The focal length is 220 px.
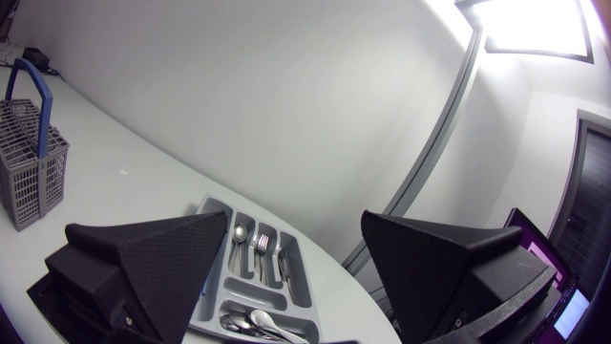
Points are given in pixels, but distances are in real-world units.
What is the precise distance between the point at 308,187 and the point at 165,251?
0.81 m

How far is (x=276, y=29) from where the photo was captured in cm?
66.3

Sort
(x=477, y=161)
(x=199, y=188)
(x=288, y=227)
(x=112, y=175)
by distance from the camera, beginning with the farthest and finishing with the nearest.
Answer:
(x=477, y=161), (x=288, y=227), (x=199, y=188), (x=112, y=175)

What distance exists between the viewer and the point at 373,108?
0.81 meters

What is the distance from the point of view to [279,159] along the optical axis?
0.80m

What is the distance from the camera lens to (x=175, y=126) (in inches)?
27.20

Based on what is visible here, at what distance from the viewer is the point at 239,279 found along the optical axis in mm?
334

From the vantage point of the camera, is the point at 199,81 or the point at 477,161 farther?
the point at 477,161

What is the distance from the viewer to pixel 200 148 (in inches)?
28.79

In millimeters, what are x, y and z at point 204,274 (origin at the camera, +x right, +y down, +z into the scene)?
(-38, 47, 75)

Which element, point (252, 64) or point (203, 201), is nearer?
point (203, 201)

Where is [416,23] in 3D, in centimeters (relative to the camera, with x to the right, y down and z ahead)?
(55.0, -63.1, 73.6)

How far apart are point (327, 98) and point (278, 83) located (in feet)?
0.62

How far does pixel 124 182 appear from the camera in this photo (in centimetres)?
41.0

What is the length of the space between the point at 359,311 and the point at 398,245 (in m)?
0.57

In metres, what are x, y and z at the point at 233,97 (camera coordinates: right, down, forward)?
(-0.218, -0.217, 0.706)

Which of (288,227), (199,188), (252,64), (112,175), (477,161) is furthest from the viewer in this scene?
(477,161)

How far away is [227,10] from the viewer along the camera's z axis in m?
0.61

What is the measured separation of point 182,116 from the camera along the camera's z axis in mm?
688

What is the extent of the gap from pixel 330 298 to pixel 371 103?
69.7 cm

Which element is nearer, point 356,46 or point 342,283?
point 342,283

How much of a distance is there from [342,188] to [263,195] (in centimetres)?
31.8

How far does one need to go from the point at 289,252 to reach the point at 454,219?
1.16 m
